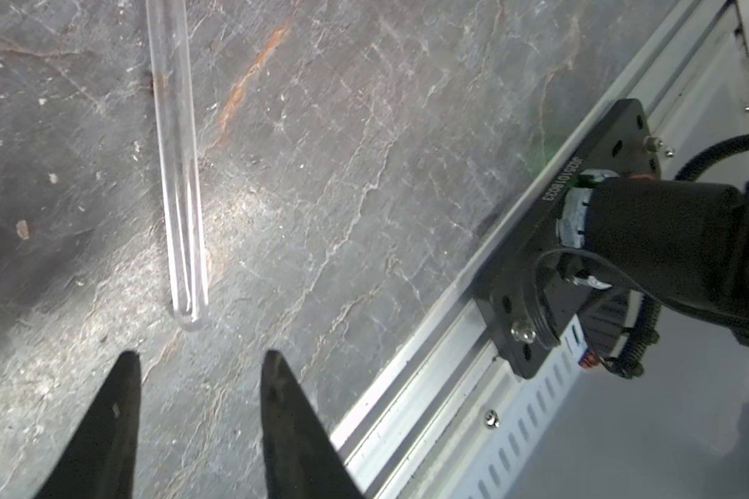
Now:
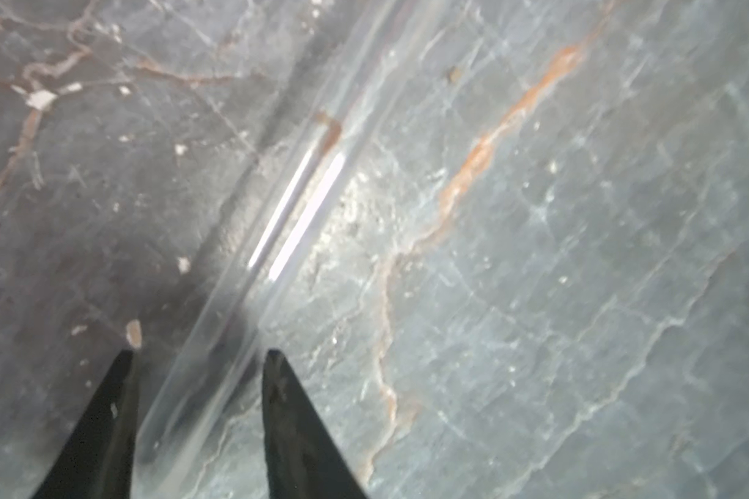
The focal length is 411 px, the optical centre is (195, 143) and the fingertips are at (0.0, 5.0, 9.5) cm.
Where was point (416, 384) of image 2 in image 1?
[221, 244]
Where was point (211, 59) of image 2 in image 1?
[57, 42]
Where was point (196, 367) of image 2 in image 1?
[71, 246]
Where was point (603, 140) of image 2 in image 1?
[308, 79]
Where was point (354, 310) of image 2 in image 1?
[173, 198]
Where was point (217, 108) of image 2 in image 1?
[64, 73]
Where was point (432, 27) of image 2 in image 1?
[187, 13]
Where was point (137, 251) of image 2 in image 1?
[18, 171]
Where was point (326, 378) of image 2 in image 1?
[161, 246]
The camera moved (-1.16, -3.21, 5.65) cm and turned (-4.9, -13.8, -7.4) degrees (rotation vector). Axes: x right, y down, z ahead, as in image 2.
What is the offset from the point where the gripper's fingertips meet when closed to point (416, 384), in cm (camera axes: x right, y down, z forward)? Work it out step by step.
Same point in image 1: (221, 244)
Lens distortion: small
Without the rotation = (221, 244) rotated by (4.9, 13.8, 7.4) degrees = (311, 220)
Disparity in y = 220 - 384 = -164 px
Pixels from centre = 220 - 143 = 77 px
Depth = (focal length · move down - pixels from centre · move ahead) / disparity = (411 · (-3.21) - 77 · 5.65) / (-164) = (-1319.31 - 435.05) / (-164) = -1754.36 / (-164) = 10.7 cm
Right of the camera ≈ 5.8 cm
Down from the camera ≈ 5.9 cm
Offset = (right, down, depth) - fingertips = (5.8, 5.9, 10.7) - (0.0, 5.0, 9.5) = (5.8, 0.9, 1.2) cm
Between the fingers? no
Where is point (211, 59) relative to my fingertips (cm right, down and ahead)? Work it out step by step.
Same point in image 1: (57, 42)
Lens distortion: small
Without the rotation = (57, 42) rotated by (4.9, 13.8, 7.4) degrees = (174, -1)
Disparity in y = -1 - 59 = -60 px
Pixels from centre = -1 - 143 = -144 px
Depth = (focal length · move down - pixels from centre · move ahead) / disparity = (411 · (-3.21) - (-144) · 5.65) / (-60) = (-1319.31 - (-813.6)) / (-60) = -505.71 / (-60) = 8.4 cm
Right of the camera = (x - centre x) · depth / focal length = (211 - 195) · 8.4 / 411 = 0.3 cm
Down from the camera = (y - centre y) · depth / focal length = (59 - 143) · 8.4 / 411 = -1.7 cm
Offset = (right, down, depth) - fingertips = (0.3, -1.7, 8.4) - (0.0, 5.0, 9.5) = (0.3, -6.7, -1.1) cm
Between the fingers? no
